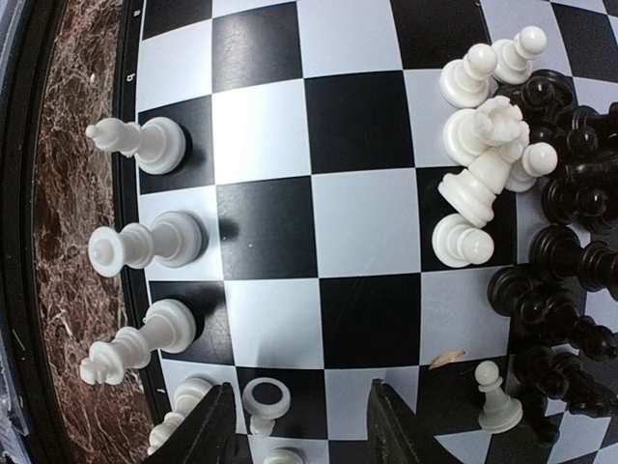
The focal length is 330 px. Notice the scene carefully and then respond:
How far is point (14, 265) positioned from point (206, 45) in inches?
6.90

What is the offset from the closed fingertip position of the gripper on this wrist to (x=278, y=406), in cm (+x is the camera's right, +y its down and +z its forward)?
(-0.8, 1.0, 1.4)

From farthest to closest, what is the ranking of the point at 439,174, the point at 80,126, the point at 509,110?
the point at 80,126 → the point at 439,174 → the point at 509,110

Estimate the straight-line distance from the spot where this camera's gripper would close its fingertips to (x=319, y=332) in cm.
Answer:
2.3

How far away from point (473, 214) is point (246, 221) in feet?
0.220

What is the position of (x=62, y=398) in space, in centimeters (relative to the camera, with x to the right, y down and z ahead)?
(-15.1, 10.5, 15.4)

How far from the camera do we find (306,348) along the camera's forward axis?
0.341 ft

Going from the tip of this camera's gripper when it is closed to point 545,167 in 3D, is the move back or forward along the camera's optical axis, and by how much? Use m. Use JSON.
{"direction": "back", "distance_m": 0.027}

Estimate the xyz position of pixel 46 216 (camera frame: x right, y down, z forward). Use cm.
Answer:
(-13.6, -0.9, 14.2)

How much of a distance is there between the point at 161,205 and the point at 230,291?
3.9cm

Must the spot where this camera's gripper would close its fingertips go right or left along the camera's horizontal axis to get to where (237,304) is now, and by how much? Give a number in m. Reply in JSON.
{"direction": "left", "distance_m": 0.021}

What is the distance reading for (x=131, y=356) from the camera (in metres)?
0.081

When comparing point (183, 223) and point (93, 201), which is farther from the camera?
point (93, 201)

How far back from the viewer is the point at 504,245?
0.090 meters

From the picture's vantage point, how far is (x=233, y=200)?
10.4cm

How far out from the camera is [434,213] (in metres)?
0.093

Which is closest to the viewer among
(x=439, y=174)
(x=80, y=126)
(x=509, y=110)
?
(x=509, y=110)

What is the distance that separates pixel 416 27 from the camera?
89mm

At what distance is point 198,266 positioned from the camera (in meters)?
0.108

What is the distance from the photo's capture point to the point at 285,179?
0.101 metres

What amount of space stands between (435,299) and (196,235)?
0.256ft

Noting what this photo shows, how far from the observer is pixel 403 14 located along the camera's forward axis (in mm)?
89

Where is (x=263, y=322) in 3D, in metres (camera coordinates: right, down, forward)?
(-0.012, 0.029, 0.106)

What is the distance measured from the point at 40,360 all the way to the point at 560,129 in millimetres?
281

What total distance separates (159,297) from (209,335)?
0.023 meters

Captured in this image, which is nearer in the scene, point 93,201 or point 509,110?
point 509,110
